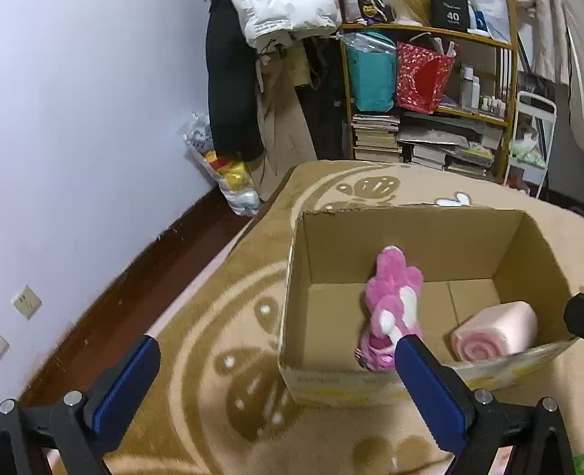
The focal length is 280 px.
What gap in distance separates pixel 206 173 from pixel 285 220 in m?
0.90

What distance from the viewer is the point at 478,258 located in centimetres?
26.1

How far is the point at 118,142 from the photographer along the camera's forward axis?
0.80 m

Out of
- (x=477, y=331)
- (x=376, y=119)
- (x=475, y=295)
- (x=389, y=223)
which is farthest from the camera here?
(x=376, y=119)

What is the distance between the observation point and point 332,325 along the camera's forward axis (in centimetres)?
27.5

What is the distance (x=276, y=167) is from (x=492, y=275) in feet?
3.25

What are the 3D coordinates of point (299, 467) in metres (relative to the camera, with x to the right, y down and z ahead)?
(0.010, 0.190, 0.174)

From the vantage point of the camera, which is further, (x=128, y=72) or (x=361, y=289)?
(x=128, y=72)

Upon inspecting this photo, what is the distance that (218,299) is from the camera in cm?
33.9

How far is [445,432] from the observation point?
0.196 feet

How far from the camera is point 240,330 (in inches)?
11.77

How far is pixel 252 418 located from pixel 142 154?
0.98 meters

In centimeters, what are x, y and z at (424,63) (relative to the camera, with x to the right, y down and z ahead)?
(45.7, -60.2, 74.0)

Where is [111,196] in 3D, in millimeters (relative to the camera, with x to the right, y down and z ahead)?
(-634, -155, 830)

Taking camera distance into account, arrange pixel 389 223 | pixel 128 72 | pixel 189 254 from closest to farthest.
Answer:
pixel 389 223, pixel 128 72, pixel 189 254

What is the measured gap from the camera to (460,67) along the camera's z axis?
0.83 metres

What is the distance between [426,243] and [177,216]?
1.10 metres

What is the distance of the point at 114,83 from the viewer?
71.0 cm

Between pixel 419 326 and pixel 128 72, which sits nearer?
pixel 419 326

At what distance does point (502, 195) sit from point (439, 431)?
0.53 m

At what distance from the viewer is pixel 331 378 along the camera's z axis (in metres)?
0.14

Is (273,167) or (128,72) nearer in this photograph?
(128,72)

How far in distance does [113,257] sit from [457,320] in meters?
1.06
